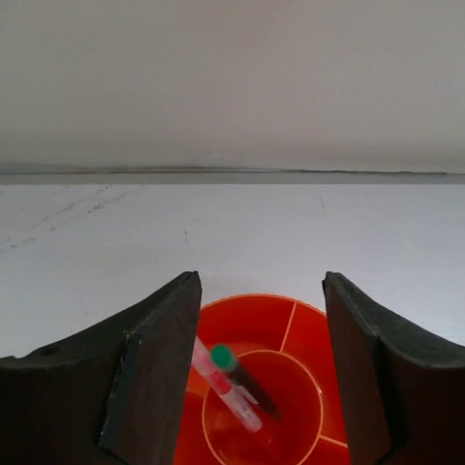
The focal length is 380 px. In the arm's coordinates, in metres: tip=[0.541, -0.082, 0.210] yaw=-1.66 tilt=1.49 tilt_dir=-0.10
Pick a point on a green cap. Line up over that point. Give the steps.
Green cap: at (223, 357)
Going straight down, the gripper lands at: (248, 390)
Gap right in the picture ≈ -0.015 m
Gap up in the picture ≈ -0.015 m, after correcting for the viewing angle (in raw pixels, the point is above the landing spot)
Picture right, in the arm's axes = (cos(yaw), sin(yaw)) = (cos(-1.66), sin(-1.66)) = (-0.089, -0.996)
Picture up, in the arm's axes = (-sin(yaw), cos(yaw)) = (0.996, -0.089)
Move = gap right × picture right + gap up × picture up = -0.015 × (-0.089, -0.996) + (-0.015) × (0.996, -0.089) = (-0.014, 0.016) m
Goal = tip + move = (0.541, -0.082) + (-0.014, 0.016) = (0.527, -0.066) m
Distance to move = √((-0.014)² + 0.016²) = 0.021 m
Lined up already (within 0.02 m)? 0.021 ≥ 0.02, so no
